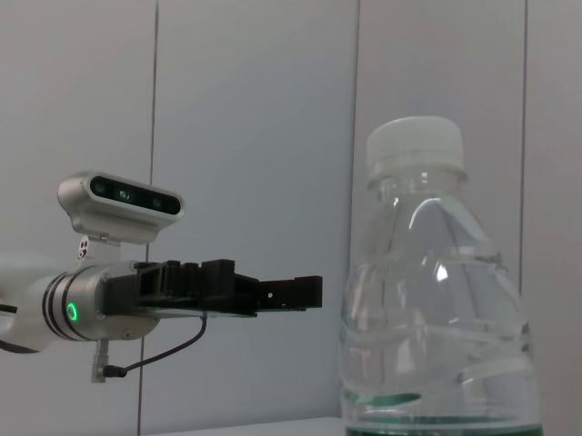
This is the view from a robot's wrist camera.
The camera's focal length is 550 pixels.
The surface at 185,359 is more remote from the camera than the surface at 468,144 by 168 mm.
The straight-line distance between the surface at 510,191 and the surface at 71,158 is 592 mm.
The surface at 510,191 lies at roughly 621 mm from the camera.
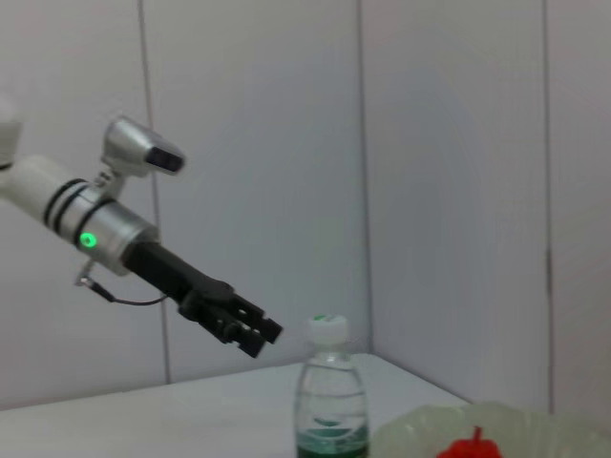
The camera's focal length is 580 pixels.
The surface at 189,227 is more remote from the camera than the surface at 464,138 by 134 mm.
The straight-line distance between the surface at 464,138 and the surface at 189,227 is 412 mm.
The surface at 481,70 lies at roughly 691 mm from the camera.
